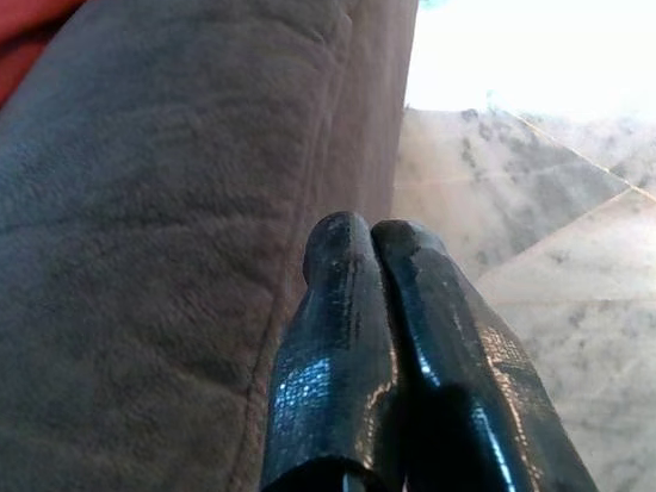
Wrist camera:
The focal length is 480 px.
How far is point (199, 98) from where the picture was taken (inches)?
8.1 inches
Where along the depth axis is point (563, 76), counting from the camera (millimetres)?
906 millimetres
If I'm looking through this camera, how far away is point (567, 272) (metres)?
0.690 metres
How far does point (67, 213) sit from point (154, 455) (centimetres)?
9.3 centimetres
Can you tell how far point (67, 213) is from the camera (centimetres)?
17.4 centimetres
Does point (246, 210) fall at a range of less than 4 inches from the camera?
no
